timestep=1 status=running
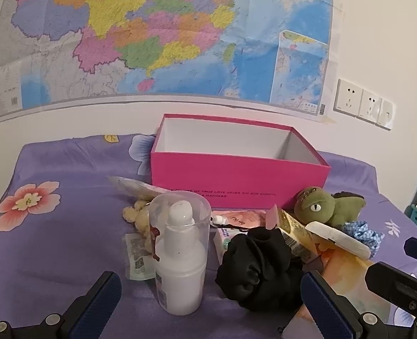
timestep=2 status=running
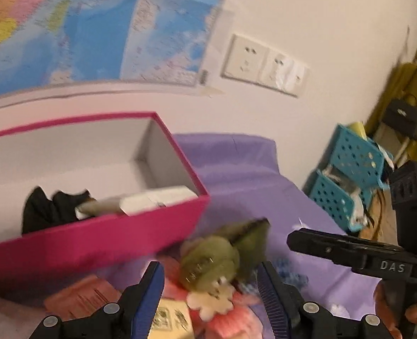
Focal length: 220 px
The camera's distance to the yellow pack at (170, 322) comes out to 15.6 centimetres.
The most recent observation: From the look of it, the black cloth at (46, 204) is 19.9 centimetres from the camera.
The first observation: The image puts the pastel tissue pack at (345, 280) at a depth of 16.0 centimetres.
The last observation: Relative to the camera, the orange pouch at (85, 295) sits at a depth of 16.3 centimetres.
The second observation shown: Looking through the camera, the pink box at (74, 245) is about 15.7 centimetres away.
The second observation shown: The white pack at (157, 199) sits 18.4 centimetres from the camera.
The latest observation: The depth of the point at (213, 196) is 37.6 centimetres.
